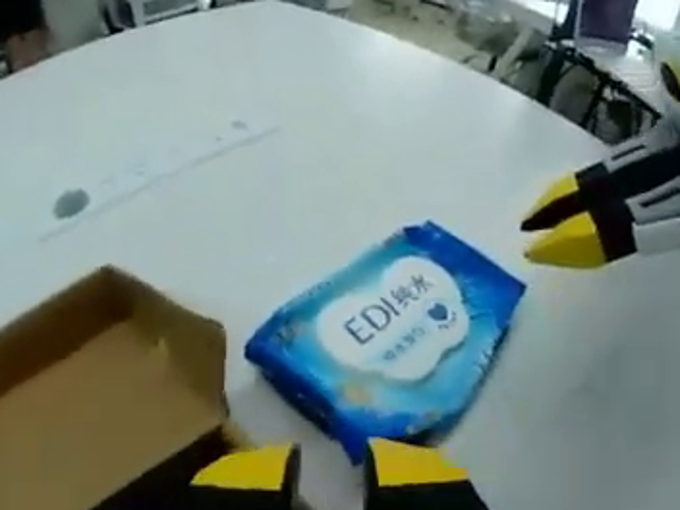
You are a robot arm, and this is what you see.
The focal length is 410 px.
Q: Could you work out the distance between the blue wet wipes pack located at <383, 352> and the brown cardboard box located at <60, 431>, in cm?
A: 19.7 cm
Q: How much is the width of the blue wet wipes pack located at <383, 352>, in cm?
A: 11.8 cm
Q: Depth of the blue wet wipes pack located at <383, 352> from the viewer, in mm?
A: 233 mm
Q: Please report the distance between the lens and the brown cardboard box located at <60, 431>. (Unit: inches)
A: 7.1 in
